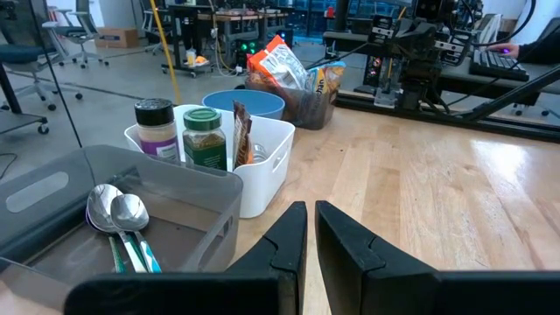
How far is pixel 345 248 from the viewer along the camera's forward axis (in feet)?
0.230

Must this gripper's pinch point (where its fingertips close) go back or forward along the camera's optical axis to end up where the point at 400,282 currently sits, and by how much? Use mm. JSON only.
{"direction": "back", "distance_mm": 65}

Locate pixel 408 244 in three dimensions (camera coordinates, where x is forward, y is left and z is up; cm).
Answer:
(32.5, -14.5, -9.7)

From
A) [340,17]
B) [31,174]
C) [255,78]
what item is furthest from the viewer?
[340,17]

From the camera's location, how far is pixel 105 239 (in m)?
0.297

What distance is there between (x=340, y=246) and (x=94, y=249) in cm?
30.3

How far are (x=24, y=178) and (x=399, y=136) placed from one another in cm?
60.3

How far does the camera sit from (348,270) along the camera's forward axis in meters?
0.069

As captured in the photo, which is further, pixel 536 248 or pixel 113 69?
pixel 113 69

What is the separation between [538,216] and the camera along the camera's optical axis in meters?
0.383

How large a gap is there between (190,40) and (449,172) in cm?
490.6

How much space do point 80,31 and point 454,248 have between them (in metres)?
5.767

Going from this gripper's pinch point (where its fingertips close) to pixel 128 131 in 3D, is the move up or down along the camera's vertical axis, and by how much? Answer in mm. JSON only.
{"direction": "up", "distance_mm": 55}

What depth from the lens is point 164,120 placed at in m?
0.347

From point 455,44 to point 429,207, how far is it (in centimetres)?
30.8

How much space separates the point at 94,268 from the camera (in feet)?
0.874

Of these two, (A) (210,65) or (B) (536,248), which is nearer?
(B) (536,248)

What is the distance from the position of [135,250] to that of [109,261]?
0.094 ft

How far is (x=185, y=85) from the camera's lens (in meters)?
3.842

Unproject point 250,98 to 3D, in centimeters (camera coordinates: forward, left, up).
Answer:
(57.7, 6.4, 12.6)

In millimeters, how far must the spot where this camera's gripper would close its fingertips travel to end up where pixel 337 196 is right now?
299

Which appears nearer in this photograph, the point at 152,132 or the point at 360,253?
the point at 360,253

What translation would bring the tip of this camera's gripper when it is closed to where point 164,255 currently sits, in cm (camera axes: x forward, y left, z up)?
(17.6, 12.9, -7.8)

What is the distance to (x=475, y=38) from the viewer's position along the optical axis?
535 millimetres

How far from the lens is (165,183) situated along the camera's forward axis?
0.350 meters

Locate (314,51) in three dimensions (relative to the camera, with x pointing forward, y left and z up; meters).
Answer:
(5.303, -0.603, 2.049)

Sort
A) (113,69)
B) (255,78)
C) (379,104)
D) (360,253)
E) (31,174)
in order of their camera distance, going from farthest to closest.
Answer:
(113,69) → (379,104) → (255,78) → (31,174) → (360,253)
